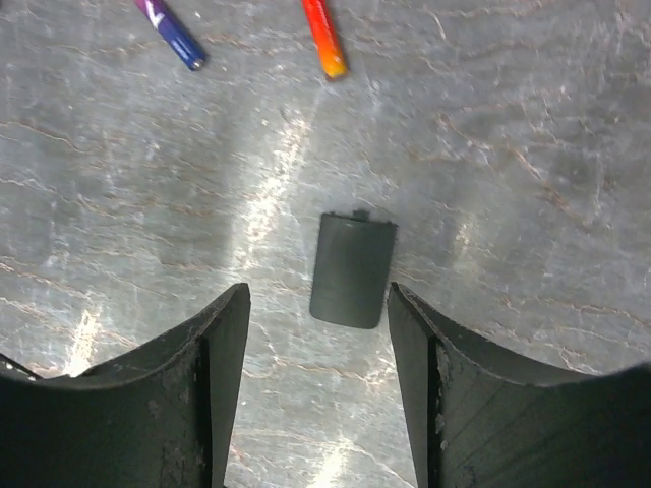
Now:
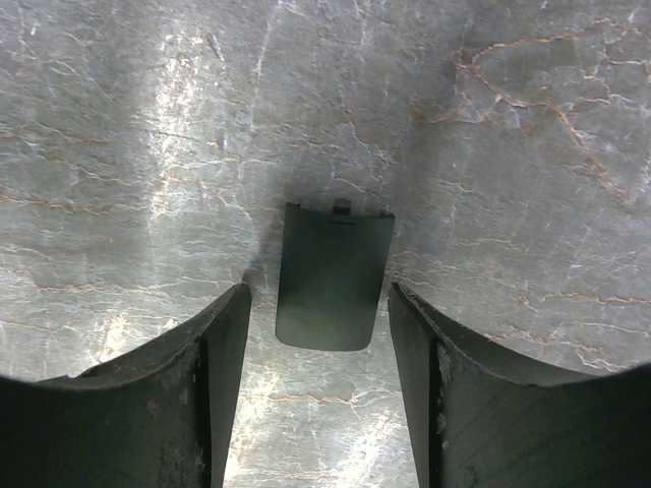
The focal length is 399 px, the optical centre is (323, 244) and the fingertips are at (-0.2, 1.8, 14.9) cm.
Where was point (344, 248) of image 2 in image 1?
[358, 246]
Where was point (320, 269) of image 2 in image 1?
[341, 261]
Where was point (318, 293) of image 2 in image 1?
[341, 280]
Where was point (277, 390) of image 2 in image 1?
[309, 361]
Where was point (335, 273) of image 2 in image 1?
[352, 265]
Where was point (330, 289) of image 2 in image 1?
[349, 277]
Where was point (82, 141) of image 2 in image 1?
[201, 170]
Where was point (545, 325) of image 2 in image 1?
[528, 326]
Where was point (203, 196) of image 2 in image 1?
[269, 207]
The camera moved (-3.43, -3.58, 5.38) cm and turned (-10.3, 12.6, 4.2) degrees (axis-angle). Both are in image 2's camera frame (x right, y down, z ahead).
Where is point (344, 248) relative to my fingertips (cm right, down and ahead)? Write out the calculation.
In image 1: (358, 246)
Lens distortion: small
Corrected for the turn = (358, 246) rotated by (10.3, -12.6, -4.2) degrees = (267, 174)
Parallax in x = 267 - 344 = -77 px
Pixels from centre = 267 - 323 = -56 px
Depth = (focal length · move right - pixels from centre · move ahead) / parallax = (399 · (-3.43) - (-56) · 5.38) / (-77) = (-1368.57 - (-301.28)) / (-77) = -1067.29 / (-77) = 13.9 cm
Right of the camera = (x - centre x) · depth / focal length = (344 - 323) · 13.9 / 399 = 0.7 cm
Down from the camera = (y - centre y) · depth / focal length = (248 - 244) · 13.9 / 399 = 0.1 cm
From the fingertips = (right, down, depth) - fingertips = (0.7, 0.1, 13.9) - (-0.2, 1.8, 14.9) = (0.9, -1.7, -1.0) cm
Between the fingers? no
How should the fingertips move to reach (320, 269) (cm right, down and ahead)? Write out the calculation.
In image 1: (341, 261)
Lens distortion: small
Corrected for the turn = (341, 261) rotated by (10.3, -12.6, -4.2) degrees = (251, 190)
Parallax in y = 190 - 269 = -79 px
Pixels from centre = 190 - 244 = -54 px
Depth = (focal length · move down - pixels from centre · move ahead) / parallax = (399 · (-3.58) - (-54) · 5.38) / (-79) = (-1428.42 - (-290.52)) / (-79) = -1137.9 / (-79) = 14.4 cm
Right of the camera = (x - centre x) · depth / focal length = (320 - 323) · 14.4 / 399 = -0.1 cm
Down from the camera = (y - centre y) · depth / focal length = (269 - 244) · 14.4 / 399 = 0.9 cm
From the fingertips = (right, down, depth) - fingertips = (-0.1, 0.9, 14.4) - (-0.2, 1.8, 14.9) = (0.1, -0.9, -0.5) cm
Between the fingers? yes
